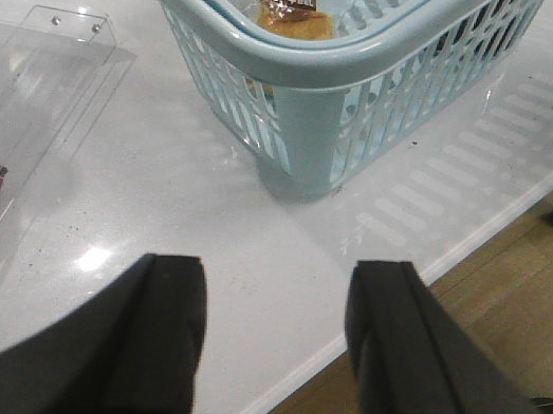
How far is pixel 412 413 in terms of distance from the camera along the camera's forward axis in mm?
73

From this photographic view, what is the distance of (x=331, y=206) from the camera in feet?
1.30

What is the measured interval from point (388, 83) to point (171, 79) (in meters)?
0.23

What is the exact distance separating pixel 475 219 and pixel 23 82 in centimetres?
41.4

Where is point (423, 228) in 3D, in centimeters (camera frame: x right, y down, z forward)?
(10.8, 1.6, 38.2)

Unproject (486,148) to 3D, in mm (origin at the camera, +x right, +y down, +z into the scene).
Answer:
(168, -47, 413)

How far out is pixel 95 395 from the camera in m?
0.08

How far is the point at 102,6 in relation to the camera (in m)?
0.53

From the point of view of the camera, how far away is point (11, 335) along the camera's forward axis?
366mm

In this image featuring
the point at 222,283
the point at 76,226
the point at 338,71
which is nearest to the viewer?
the point at 338,71

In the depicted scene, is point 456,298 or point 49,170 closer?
point 49,170

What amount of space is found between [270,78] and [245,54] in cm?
1.6

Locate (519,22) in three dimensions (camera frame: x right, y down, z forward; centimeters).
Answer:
(19.4, -14.7, 40.7)

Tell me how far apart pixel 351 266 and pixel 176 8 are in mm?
209

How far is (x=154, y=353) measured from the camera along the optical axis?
84 mm

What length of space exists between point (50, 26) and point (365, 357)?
0.53m

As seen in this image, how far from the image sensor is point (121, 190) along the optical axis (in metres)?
0.42

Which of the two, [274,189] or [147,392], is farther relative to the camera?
[274,189]

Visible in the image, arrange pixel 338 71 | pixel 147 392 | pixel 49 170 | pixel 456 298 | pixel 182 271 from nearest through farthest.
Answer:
pixel 147 392 < pixel 182 271 < pixel 338 71 < pixel 49 170 < pixel 456 298

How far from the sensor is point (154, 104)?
1.507 feet

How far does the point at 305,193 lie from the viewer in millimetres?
401

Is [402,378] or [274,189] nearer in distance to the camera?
[402,378]

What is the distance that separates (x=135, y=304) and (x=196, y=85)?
14.06 inches
